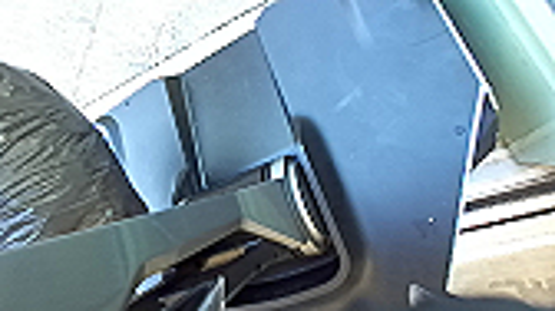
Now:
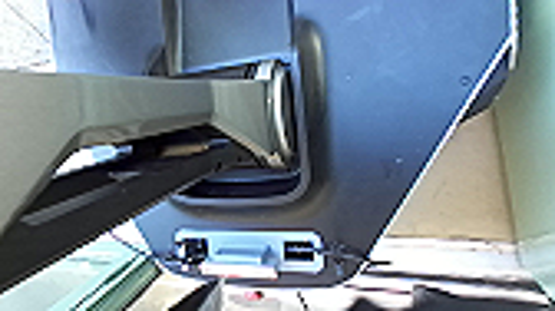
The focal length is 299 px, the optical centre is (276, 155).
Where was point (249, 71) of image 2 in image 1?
[263, 172]
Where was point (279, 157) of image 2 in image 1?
[312, 243]
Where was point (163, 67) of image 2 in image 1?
[190, 188]
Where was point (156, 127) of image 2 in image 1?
[196, 245]
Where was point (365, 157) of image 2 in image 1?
[394, 223]
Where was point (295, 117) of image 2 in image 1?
[317, 202]
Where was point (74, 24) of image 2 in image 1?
hidden
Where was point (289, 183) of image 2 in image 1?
[329, 268]
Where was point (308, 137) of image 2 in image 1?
[335, 217]
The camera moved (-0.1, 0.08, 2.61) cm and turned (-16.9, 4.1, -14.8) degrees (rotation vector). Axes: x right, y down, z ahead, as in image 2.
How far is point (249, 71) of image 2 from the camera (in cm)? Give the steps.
Same point in image 1: (263, 172)
Lens distortion: small
Without the rotation = (263, 172) rotated by (16.9, -4.1, 14.8) degrees = (248, 76)
Disparity in y = 76 - 71 = 5 px, too small to triangulate
Estimated depth ≈ 32.2 cm
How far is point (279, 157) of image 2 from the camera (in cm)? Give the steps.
Same point in image 1: (312, 243)
Lens distortion: small
Without the rotation = (312, 243) rotated by (16.9, -4.1, 14.8) degrees = (278, 156)
Disparity in x = 278 - 279 = -1 px, too small to triangulate
Estimated depth ≈ 32.2 cm
